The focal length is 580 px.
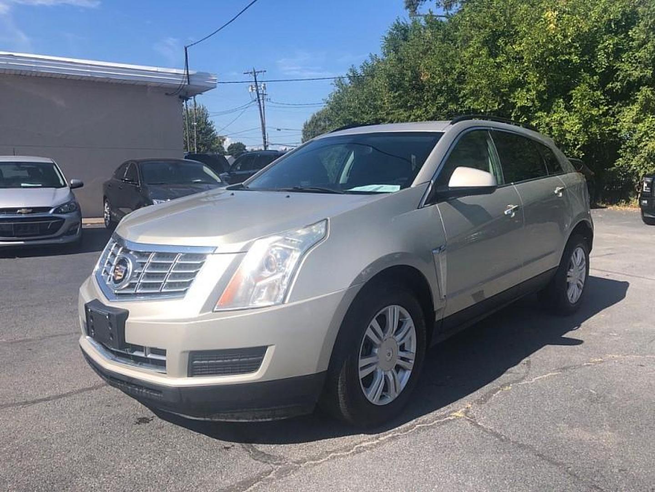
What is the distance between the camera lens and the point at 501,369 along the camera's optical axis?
169 inches

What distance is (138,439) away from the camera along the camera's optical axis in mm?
3225

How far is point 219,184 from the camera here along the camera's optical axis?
35.4 ft

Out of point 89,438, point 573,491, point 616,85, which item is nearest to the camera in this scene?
point 573,491

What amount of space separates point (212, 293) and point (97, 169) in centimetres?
1446

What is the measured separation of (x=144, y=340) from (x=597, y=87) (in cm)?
1661

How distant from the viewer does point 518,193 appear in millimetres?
4664

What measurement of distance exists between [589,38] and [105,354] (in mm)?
16423

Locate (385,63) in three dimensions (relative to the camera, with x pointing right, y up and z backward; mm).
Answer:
(2299, 7279, -23172)

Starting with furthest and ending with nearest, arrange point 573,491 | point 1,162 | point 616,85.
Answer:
1. point 616,85
2. point 1,162
3. point 573,491

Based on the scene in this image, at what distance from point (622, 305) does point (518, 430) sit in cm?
347

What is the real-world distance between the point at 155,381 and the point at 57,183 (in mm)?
8737

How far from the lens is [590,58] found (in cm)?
1608

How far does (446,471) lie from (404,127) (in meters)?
2.62

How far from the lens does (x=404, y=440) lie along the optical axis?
3199 mm

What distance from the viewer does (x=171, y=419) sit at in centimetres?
347

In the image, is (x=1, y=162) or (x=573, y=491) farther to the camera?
(x=1, y=162)

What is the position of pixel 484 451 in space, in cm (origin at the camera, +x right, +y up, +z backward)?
(83, -109, -308)

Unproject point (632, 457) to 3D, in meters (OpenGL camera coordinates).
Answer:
(1.60, -1.11, -3.04)

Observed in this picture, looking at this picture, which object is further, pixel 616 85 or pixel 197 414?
pixel 616 85

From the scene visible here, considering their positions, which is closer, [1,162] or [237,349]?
[237,349]

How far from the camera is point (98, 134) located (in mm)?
15766

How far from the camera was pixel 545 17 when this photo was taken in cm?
1591
